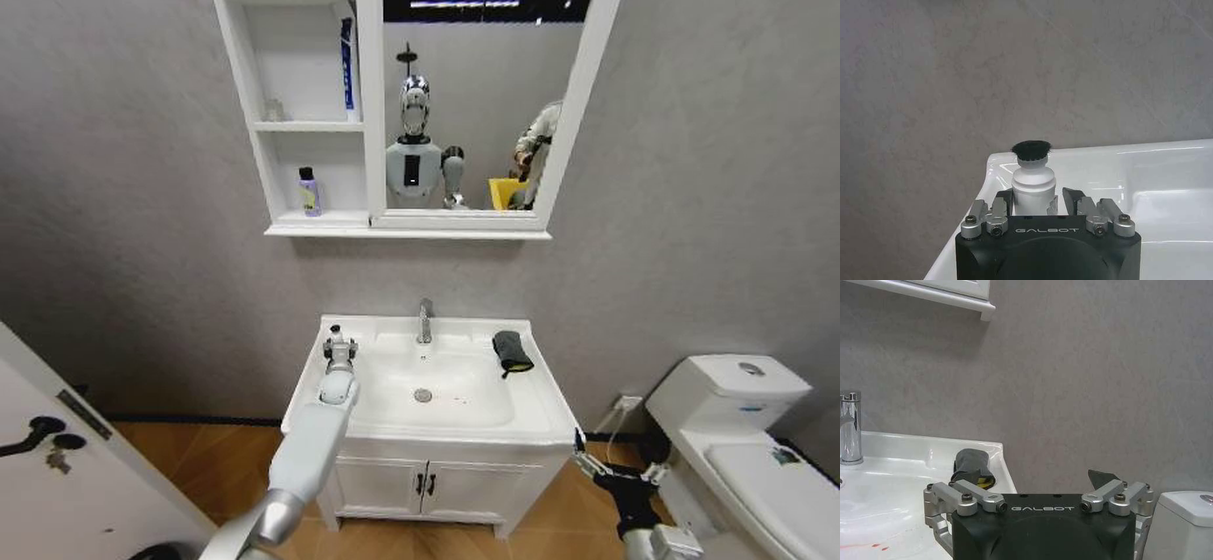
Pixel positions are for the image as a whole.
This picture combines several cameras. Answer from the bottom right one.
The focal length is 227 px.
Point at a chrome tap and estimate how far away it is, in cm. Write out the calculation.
Location: (850, 426)
Opposite edges: (851, 391), (851, 464)
Size in pixels = 464 - 391 = 73 px
Real size ≈ 18.9 cm
Depth = focal length * real size / size in pixels = 227 * 18.9 / 73 = 58.8 cm
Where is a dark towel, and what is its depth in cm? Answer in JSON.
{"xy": [973, 463], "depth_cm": 57.8}
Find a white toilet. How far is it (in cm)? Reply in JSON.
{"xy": [1184, 525], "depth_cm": 79.4}
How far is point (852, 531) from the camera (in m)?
0.504
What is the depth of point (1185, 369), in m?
0.836
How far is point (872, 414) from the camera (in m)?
0.639
